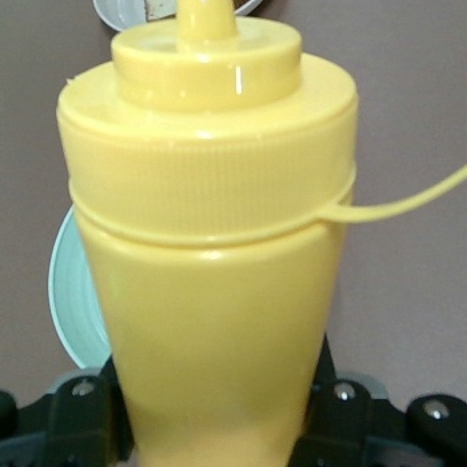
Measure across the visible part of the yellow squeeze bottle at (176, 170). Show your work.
Actual size: about 5.1 cm
Edges: (68, 170), (354, 170)
Size in pixels = 354 - 68 = 286 px
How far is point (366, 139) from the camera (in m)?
0.390
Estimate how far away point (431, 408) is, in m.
0.107
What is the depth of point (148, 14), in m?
0.497
